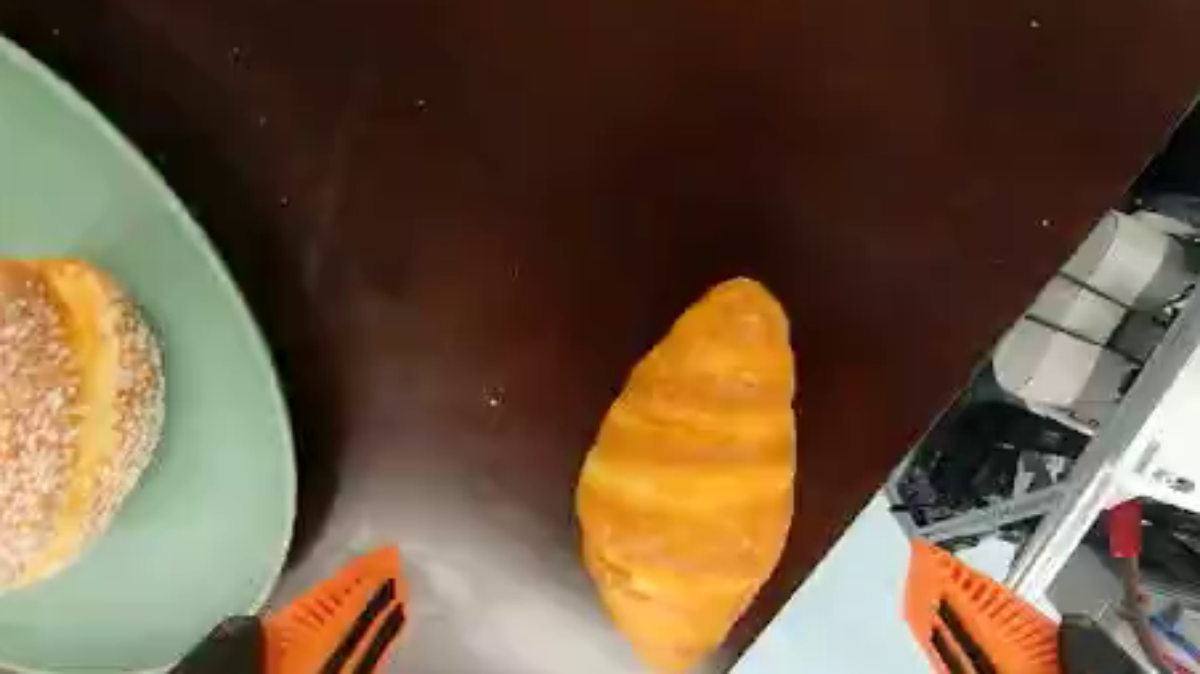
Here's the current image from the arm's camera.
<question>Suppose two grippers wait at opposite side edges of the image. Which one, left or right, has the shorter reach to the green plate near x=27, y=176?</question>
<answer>left</answer>
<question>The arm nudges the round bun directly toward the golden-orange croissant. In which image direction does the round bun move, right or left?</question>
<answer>right</answer>
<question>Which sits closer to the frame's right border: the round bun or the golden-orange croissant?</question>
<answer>the golden-orange croissant</answer>
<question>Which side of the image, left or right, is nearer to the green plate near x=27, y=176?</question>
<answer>left</answer>
